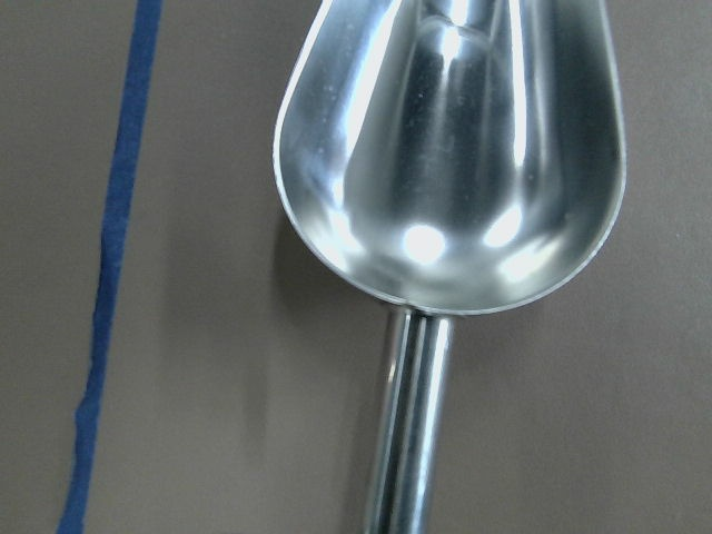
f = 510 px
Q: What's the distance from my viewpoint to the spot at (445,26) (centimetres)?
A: Estimated at 17.8 cm.
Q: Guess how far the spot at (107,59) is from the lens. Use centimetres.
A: Depth: 19.4 cm.
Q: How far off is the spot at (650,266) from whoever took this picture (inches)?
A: About 7.2 in from the camera.
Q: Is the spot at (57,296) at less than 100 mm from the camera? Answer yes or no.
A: no
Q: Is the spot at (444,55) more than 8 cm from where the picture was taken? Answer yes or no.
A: yes
